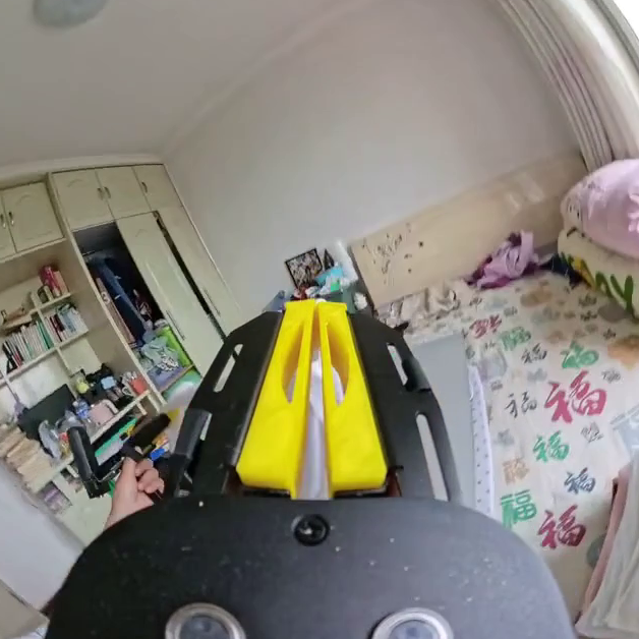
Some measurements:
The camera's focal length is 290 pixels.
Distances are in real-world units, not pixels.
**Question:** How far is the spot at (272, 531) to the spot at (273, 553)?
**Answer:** Roughly 0.4cm.

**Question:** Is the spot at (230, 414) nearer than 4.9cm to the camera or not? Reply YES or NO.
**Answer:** NO

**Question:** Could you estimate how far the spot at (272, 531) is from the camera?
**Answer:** 4.5cm or so.

